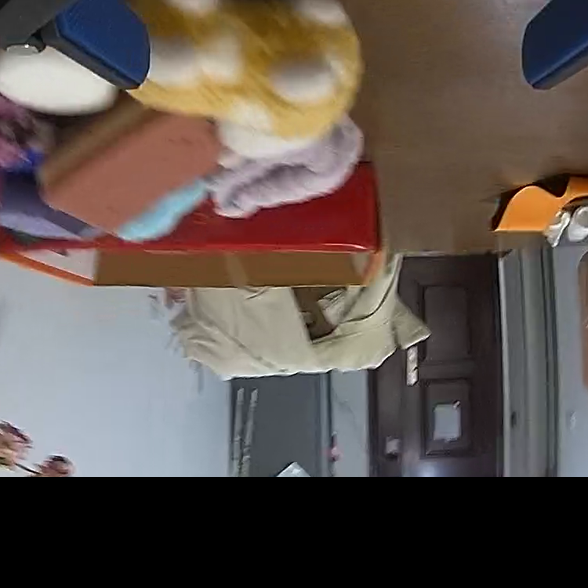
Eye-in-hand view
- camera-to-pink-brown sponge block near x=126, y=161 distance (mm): 304
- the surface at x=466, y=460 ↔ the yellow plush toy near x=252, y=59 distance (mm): 5061
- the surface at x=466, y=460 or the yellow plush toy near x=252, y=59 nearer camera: yellow plush toy near x=252, y=59
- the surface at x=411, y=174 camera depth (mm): 482
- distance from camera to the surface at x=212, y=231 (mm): 446
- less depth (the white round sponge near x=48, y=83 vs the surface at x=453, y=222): white round sponge near x=48, y=83
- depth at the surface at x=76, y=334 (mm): 1557
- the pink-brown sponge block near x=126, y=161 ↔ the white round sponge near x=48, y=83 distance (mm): 69
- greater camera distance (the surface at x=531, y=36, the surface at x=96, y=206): surface at x=96, y=206
